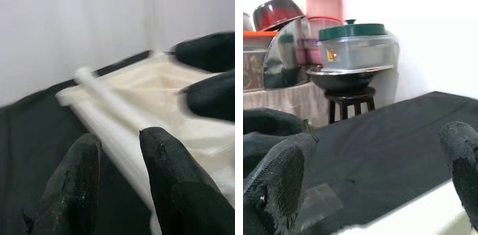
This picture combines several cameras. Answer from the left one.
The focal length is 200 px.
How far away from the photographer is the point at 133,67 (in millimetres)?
631

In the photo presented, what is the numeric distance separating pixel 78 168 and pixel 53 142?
37.1 centimetres

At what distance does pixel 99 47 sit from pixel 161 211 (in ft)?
2.783

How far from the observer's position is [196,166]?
0.220 feet

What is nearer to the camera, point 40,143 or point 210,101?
point 210,101

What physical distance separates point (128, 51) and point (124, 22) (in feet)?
0.412

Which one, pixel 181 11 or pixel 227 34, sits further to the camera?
pixel 181 11

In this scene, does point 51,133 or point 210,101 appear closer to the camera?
point 210,101

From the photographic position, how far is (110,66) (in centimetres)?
86.4

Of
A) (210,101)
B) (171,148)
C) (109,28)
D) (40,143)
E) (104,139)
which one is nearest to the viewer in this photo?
(171,148)

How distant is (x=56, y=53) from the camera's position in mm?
779

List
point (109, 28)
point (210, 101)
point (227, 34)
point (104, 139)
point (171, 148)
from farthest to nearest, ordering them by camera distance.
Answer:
point (109, 28) > point (104, 139) > point (227, 34) > point (210, 101) > point (171, 148)

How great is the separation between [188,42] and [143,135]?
0.112 meters

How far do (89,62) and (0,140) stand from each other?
0.499 m

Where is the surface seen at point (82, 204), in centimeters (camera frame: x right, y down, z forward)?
(-1.1, 2.6, 6.0)

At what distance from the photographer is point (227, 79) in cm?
9.5

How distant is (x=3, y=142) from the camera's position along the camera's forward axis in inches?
18.34

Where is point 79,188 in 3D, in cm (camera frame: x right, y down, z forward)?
(-1.2, 2.2, 6.2)

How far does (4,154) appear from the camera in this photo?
16.47 inches

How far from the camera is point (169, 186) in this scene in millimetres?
63

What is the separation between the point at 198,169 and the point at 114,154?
263 mm

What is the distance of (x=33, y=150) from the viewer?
15.93 inches

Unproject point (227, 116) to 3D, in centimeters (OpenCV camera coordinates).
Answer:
(5.3, 0.0, 9.8)
